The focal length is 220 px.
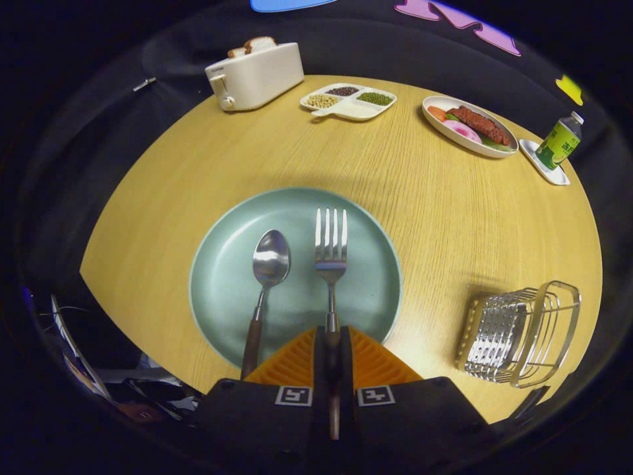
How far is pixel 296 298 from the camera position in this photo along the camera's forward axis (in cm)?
19.7

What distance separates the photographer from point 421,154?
0.888ft

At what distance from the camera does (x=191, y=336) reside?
0.635ft

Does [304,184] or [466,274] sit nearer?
[466,274]

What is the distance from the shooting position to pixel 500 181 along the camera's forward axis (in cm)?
23.5

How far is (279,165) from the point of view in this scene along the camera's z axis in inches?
11.23

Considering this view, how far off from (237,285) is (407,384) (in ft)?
0.61

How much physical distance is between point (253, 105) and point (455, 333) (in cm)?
55.5

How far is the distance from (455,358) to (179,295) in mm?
320

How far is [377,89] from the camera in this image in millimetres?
388

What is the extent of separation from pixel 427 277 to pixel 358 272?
73 mm

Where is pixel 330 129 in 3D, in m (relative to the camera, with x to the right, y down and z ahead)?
(0.019, -0.203, 0.313)

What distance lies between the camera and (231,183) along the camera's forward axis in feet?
0.93

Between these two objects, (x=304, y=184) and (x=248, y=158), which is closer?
(x=304, y=184)

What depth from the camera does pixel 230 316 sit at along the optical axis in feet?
0.62

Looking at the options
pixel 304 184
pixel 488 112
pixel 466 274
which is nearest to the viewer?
pixel 466 274

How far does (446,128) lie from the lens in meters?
0.26

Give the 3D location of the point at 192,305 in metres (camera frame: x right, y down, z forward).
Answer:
(-0.122, 0.073, 0.175)

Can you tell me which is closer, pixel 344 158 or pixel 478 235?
pixel 478 235

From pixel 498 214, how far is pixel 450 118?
23.8cm

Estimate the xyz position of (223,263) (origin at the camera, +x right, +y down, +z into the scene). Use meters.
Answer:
(-0.099, 0.030, 0.213)

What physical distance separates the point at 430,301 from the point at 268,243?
17.6 cm

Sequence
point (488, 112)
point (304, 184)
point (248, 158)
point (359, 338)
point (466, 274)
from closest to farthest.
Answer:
point (359, 338), point (466, 274), point (304, 184), point (248, 158), point (488, 112)
